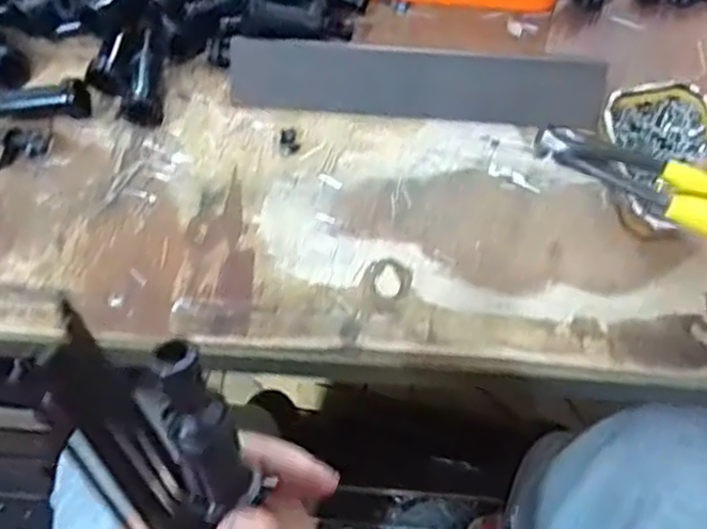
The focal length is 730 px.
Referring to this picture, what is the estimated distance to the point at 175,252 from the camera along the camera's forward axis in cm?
40.5

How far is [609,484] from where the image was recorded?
0.439 m

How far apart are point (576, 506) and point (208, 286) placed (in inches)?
10.75

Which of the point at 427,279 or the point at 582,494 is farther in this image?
the point at 582,494

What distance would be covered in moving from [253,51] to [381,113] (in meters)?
0.083

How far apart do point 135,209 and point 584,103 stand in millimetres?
265

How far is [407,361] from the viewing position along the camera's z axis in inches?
14.97

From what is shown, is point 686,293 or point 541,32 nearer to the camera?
point 686,293

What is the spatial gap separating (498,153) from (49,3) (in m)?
0.289

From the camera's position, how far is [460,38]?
1.521 feet

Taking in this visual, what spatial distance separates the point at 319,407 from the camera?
1.092 meters

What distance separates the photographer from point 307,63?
1.422 ft

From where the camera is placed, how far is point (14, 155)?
433 millimetres

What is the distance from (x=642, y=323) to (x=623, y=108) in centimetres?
12.7

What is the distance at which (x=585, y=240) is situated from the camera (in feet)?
1.305

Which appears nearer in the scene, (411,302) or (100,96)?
(411,302)

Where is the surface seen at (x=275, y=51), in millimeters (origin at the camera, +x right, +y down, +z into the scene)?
(-46, -125, 432)

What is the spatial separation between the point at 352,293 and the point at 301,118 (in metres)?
0.118

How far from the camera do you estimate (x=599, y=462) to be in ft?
1.491

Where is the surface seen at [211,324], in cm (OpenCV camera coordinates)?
(-7.5, 3.2, 38.7)

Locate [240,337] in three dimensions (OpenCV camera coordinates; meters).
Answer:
(-0.059, 0.039, 0.382)
